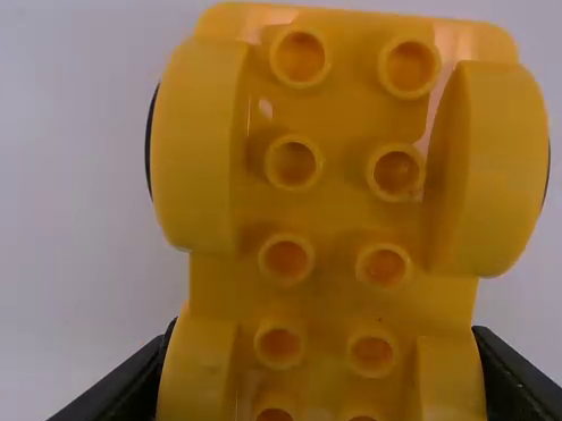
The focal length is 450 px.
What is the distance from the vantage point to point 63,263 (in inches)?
6.14

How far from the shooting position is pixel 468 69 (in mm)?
61

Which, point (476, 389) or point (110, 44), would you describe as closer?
point (476, 389)

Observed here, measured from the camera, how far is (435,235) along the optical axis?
0.217 feet

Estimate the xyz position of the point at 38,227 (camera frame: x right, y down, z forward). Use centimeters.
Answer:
(-8.1, 0.6, 15.5)

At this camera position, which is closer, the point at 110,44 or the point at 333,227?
the point at 333,227

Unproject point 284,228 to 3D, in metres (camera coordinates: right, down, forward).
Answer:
(0.001, 0.003, 0.071)

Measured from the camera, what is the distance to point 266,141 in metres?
0.068

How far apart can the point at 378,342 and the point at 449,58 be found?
0.047m

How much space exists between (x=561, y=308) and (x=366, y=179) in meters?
0.115

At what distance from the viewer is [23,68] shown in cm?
14.8

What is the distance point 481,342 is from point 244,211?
2.00 inches

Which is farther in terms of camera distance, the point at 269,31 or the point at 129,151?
the point at 129,151

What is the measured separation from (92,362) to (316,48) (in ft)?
0.465

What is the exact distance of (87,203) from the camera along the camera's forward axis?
152 millimetres

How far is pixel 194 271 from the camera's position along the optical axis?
7.6 cm

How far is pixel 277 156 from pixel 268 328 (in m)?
0.028

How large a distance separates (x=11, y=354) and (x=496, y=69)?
176mm

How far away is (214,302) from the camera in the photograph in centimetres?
7.7

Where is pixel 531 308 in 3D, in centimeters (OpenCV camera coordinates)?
(8.2, 3.2, 14.0)

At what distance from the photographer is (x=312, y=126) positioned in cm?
6.7
